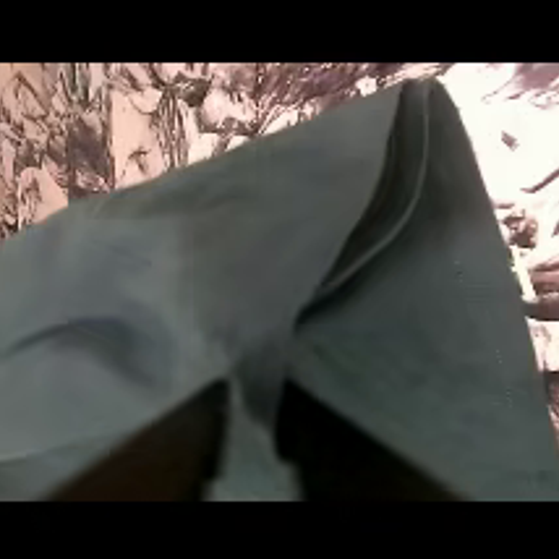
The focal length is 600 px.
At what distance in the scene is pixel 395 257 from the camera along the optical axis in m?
0.25

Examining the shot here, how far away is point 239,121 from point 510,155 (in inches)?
5.03

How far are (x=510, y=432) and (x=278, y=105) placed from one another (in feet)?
0.58

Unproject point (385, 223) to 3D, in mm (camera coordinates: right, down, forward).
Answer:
(43, -23, 247)

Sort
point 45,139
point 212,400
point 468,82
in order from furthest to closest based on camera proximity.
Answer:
point 45,139 > point 468,82 > point 212,400

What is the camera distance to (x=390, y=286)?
247 mm

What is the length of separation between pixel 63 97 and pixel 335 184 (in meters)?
0.20

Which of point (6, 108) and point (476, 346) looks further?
point (6, 108)

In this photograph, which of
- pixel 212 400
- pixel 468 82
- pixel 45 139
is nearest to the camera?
pixel 212 400

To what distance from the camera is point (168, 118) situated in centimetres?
32.2

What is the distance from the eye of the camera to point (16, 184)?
0.40 metres

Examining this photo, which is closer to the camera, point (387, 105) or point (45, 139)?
point (387, 105)

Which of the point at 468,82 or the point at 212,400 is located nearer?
the point at 212,400

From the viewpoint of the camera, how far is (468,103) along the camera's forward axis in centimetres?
24.2

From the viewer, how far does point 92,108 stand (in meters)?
0.35

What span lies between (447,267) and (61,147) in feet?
0.82

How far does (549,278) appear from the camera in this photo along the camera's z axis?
243 mm

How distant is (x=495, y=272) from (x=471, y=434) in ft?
0.22

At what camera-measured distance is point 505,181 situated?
0.24 metres

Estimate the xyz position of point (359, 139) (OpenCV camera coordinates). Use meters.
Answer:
(0.032, -0.057, 0.253)

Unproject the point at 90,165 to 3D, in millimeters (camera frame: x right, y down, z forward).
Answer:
(-115, -69, 361)

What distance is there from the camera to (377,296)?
0.809 ft
